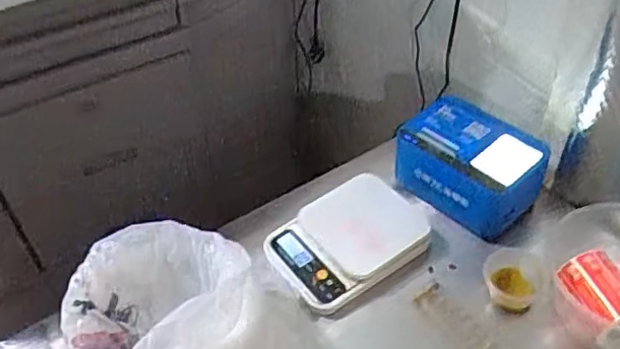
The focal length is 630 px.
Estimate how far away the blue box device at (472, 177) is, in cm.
82.2
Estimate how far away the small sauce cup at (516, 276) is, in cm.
74.7
